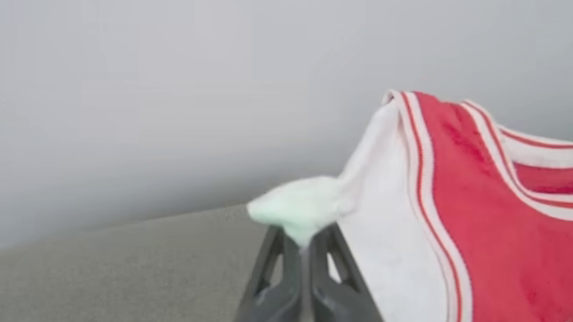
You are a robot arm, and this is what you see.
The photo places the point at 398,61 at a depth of 477 millimeters.
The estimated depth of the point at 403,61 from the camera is 478 millimeters.
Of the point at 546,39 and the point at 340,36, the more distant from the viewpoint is the point at 546,39.
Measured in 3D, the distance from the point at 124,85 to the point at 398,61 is 287 millimeters.
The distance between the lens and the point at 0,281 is 424 millimeters.
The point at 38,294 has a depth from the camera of 413 millimeters.
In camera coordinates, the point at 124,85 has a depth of 429 millimeters.
